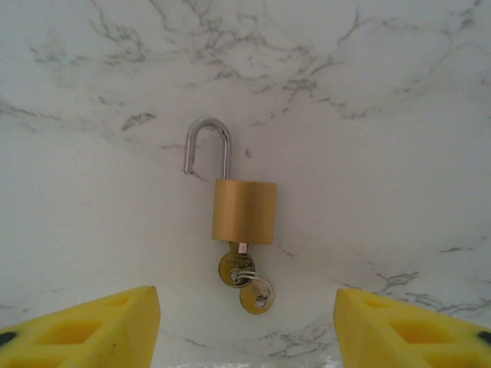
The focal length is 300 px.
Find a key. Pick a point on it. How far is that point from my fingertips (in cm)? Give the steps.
Where the fingertips would meet: at (247, 302), depth ≈ 9.3 cm
Key: at (235, 261), depth ≈ 12.1 cm
Forward = object depth − fingertip depth = 12.1 − 9.3 = 2.8 cm
Right of the fingertips ≈ -0.4 cm
Down from the fingertips ≈ -0.6 cm
Straight-line distance = √(forward² + right² + down²) = √(2.8² + (-0.4)² + (-0.6)²) = 2.9 cm
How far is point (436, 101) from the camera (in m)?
0.131
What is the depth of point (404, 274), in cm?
12.9
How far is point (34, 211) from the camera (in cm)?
12.6
